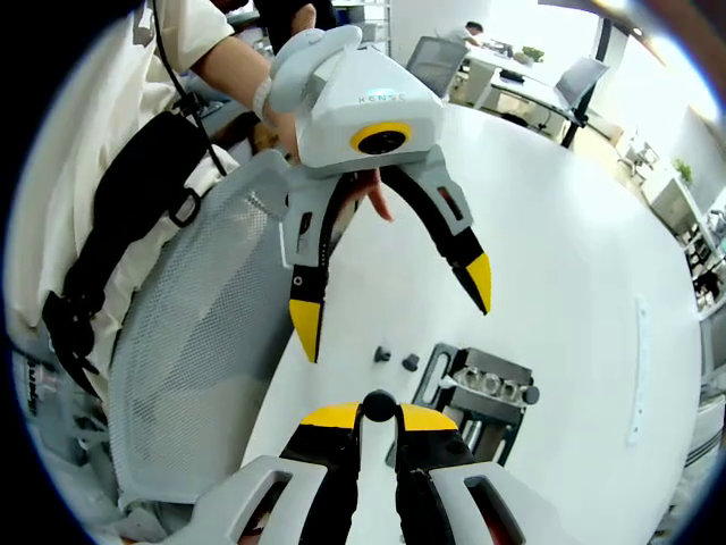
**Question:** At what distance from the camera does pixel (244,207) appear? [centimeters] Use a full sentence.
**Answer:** Pixel (244,207) is at a depth of 23.9 centimeters.

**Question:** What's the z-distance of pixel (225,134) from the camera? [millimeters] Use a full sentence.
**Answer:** Measured from the camera, pixel (225,134) is 964 millimeters away.

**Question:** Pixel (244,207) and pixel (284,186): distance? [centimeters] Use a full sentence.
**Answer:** The vector from pixel (244,207) to pixel (284,186) has a length of 5.4 centimeters.

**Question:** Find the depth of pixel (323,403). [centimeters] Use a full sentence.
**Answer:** Pixel (323,403) appears at a camera distance of 24.5 centimeters.

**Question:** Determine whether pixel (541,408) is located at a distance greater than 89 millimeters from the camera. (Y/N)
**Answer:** Y

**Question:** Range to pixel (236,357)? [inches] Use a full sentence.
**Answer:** The camera is separated from pixel (236,357) by 10.2 inches.

